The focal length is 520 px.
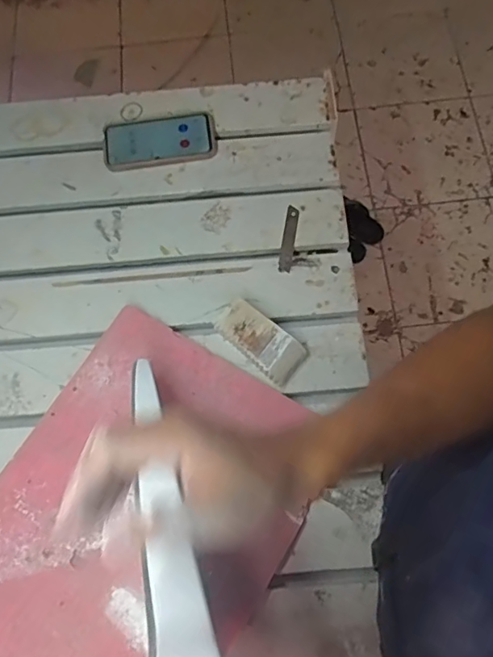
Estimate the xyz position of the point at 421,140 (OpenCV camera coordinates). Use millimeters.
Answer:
(576, -616, 1706)

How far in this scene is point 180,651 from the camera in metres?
0.287

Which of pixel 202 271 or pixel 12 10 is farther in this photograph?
pixel 12 10

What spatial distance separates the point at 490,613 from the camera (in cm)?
32.4

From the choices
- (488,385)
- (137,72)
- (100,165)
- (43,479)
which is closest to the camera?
(488,385)

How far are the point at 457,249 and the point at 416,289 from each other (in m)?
0.186

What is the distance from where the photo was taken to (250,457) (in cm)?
30.2

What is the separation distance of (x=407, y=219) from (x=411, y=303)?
10.88 inches

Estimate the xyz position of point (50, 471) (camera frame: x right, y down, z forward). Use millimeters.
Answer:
(-236, 173, 630)

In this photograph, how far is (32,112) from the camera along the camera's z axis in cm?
82.8

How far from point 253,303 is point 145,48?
1535 mm

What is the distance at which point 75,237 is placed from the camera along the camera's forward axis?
75.0 centimetres

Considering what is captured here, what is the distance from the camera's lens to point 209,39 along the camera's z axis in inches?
71.79

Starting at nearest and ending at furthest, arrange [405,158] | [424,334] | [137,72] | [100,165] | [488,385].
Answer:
[488,385] → [100,165] → [424,334] → [405,158] → [137,72]

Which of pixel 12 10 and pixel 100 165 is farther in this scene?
pixel 12 10

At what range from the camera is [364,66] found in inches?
70.79

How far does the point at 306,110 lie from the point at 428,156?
1.041 meters

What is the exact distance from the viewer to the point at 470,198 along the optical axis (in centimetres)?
161.7

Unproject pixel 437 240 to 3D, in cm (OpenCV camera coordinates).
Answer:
(58.9, -26.9, 158.9)

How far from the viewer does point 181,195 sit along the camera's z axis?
76.9 cm

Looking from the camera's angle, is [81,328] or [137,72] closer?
[81,328]

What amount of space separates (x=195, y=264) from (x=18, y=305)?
0.246 metres

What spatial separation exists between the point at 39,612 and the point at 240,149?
0.658 meters
